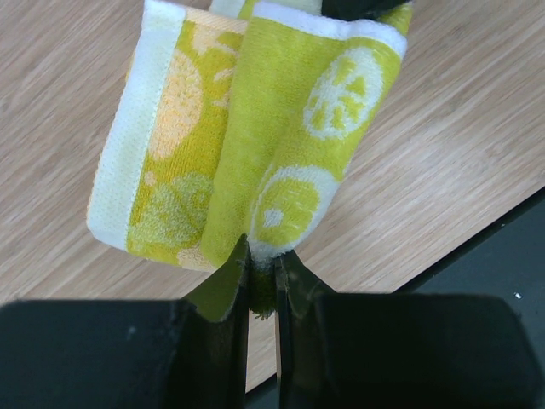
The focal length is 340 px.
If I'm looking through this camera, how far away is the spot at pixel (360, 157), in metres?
0.178 metres from the camera.

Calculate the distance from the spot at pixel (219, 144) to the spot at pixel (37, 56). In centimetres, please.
Roughly 11.8 centimetres.

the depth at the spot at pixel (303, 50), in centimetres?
It's about 13.3 centimetres away.

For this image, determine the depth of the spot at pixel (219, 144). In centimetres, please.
Roughly 15.9 centimetres.

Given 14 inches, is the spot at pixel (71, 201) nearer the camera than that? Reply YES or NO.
YES.

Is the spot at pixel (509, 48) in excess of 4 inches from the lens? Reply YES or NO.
YES.

